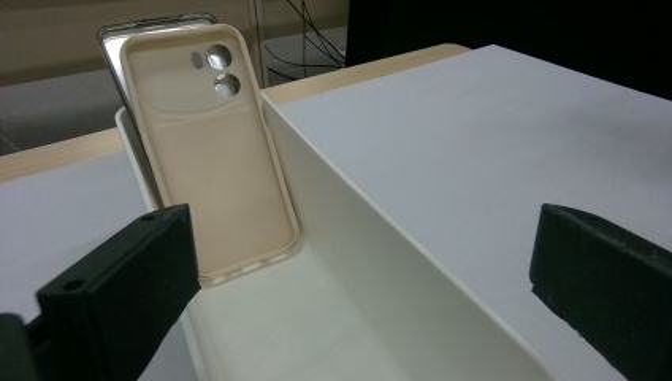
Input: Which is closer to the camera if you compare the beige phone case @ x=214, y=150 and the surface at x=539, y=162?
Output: Closer: the beige phone case @ x=214, y=150
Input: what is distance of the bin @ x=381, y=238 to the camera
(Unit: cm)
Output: Depth: 17.2 centimeters.
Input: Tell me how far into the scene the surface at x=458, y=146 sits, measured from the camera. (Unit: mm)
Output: The camera is 384 millimeters from the surface at x=458, y=146.
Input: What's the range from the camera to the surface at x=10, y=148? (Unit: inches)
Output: 59.7 inches or so.
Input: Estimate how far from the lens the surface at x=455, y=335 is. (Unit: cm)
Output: Depth: 14.7 centimeters.
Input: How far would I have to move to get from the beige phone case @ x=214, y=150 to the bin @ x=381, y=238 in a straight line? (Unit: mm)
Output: Roughly 142 millimeters in a straight line.
